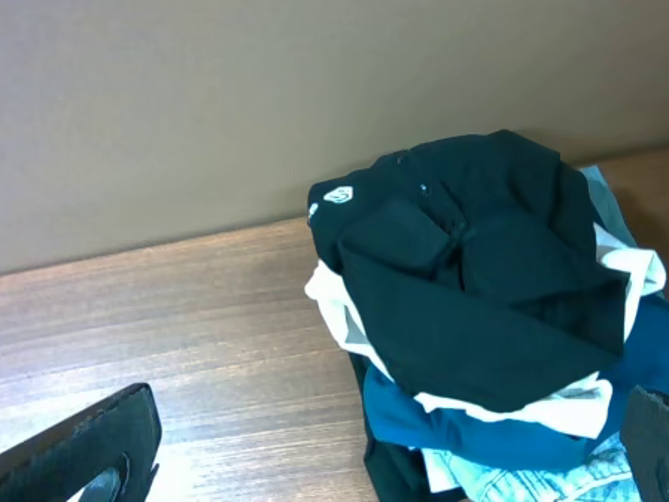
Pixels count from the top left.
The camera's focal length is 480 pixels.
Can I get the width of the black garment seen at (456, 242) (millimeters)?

Around 179 mm

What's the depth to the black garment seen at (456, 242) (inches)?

Around 13.2 in

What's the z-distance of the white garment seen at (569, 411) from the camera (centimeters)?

Around 29.7 cm

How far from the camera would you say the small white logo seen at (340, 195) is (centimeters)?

Around 37.1 cm

